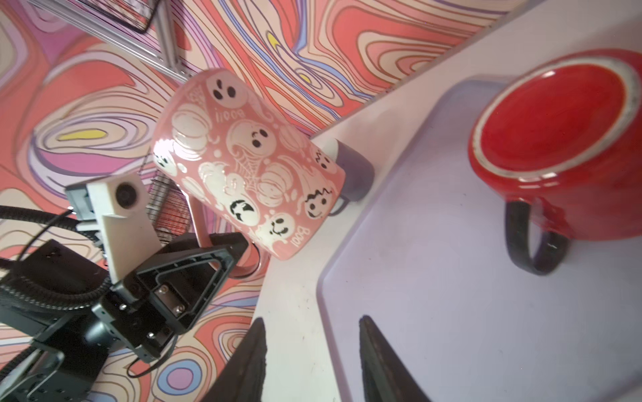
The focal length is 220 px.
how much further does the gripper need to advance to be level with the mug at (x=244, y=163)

8.1 cm

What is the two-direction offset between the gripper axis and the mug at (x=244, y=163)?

4.0 cm left, then 4.1 cm up

